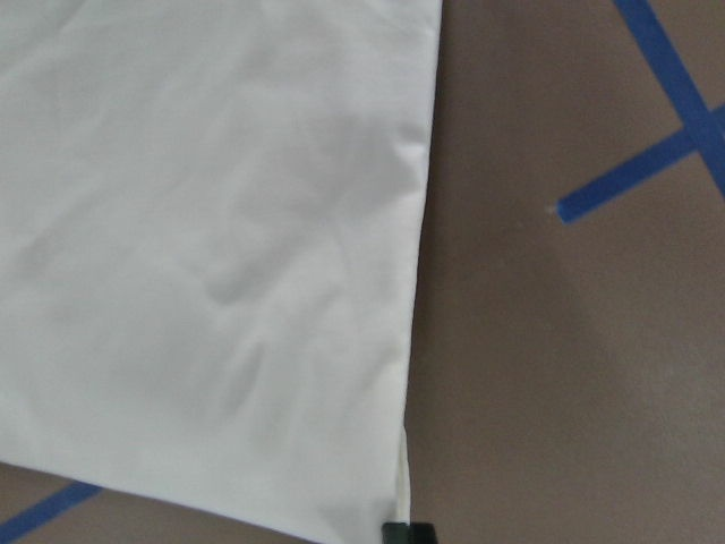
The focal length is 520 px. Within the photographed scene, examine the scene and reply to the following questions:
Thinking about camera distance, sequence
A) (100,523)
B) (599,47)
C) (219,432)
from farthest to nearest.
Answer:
(100,523), (219,432), (599,47)

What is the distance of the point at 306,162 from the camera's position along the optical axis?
0.206 meters

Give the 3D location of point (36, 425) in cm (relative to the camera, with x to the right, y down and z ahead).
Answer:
(-14.2, 6.8, 22.7)

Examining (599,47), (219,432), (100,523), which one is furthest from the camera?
(100,523)

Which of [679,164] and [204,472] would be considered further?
[204,472]

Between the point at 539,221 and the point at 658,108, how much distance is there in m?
0.059

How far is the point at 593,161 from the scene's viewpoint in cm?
20.0

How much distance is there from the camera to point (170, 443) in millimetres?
219

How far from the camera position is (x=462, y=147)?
0.204 meters

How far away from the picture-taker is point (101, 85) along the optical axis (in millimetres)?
210

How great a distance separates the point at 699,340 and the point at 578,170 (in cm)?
8.2

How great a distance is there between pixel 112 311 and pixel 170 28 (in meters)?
0.117

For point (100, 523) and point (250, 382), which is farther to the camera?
point (100, 523)

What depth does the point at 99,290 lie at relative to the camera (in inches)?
8.69

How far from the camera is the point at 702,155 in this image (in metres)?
0.195

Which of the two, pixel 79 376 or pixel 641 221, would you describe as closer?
pixel 641 221

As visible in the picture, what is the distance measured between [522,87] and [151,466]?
0.707 ft

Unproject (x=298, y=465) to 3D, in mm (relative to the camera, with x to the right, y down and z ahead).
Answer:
(-25, 76, 204)

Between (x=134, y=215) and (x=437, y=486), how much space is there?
0.170m

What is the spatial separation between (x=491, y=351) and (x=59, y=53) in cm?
21.1

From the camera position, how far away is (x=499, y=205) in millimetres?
205

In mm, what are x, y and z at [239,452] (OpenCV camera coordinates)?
(-51, 74, 213)

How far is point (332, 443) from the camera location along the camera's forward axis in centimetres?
19.8
